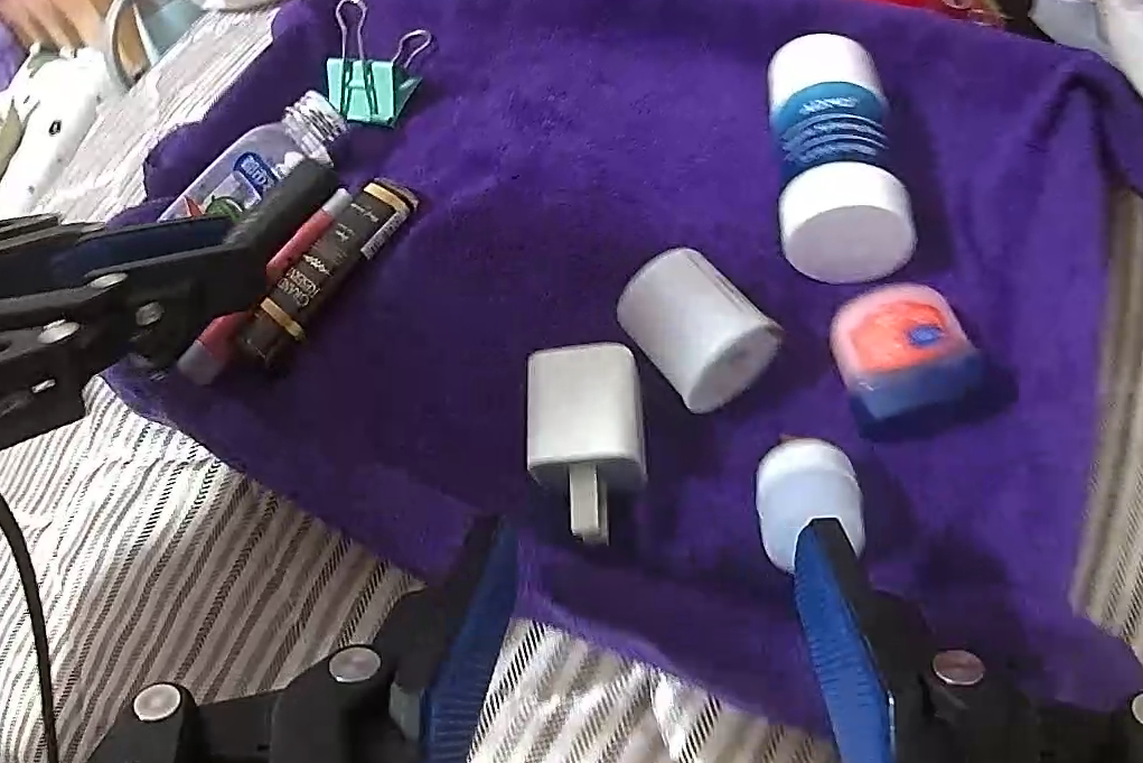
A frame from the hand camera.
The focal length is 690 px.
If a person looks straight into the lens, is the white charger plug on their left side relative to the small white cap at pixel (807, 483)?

no

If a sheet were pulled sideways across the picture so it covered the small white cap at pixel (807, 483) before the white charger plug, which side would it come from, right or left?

right

